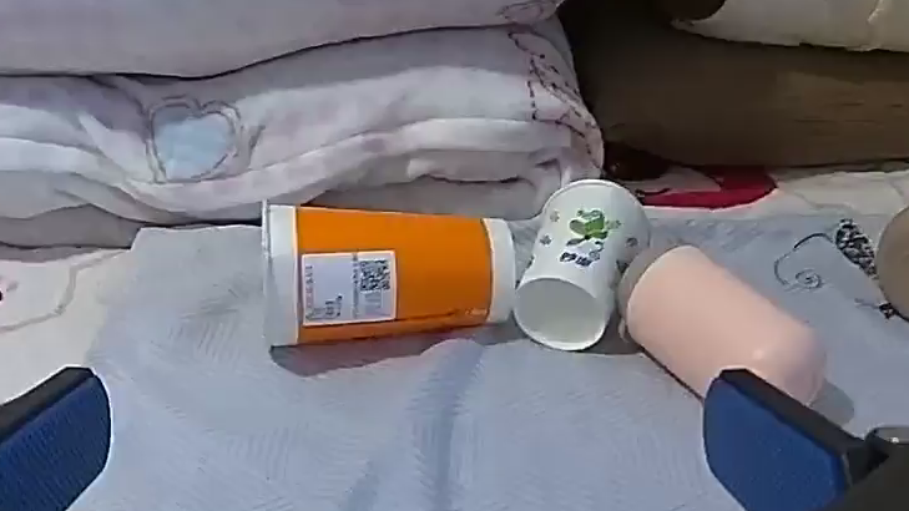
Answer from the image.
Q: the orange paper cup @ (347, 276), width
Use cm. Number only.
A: 6.8
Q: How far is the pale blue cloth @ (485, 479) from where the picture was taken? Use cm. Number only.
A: 42.3
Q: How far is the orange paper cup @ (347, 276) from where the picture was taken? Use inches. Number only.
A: 19.5
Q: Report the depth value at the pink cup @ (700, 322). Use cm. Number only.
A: 45.5
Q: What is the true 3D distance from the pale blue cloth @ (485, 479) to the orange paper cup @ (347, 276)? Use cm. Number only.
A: 13.3
